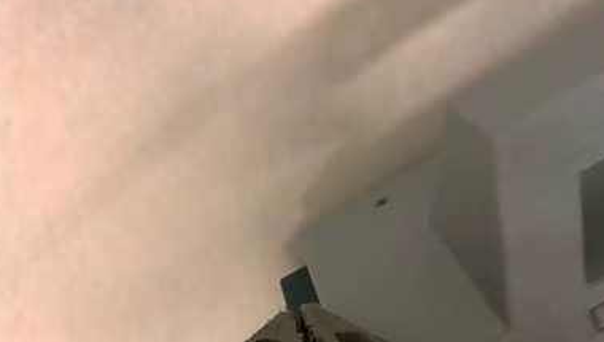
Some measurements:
What depth does the camera see pixel x=38, y=198 at? No need to be exact. -> 0.20 metres
what's the real distance pixel x=240, y=229 to pixel x=153, y=38
No need to be exact. -> 0.06 metres
Say the depth of pixel x=153, y=38. No need to be exact. -> 0.19 metres
Camera distance of pixel x=321, y=158? No need to be exact. -> 0.21 metres
Camera-to-pixel x=259, y=115 range? No need to be exact. -> 0.20 metres
Give me the range from the camera to pixel x=240, y=229. No need to be exact. -> 0.21 metres
Camera-to-pixel x=120, y=178 range? No need to be exact. -> 0.20 metres
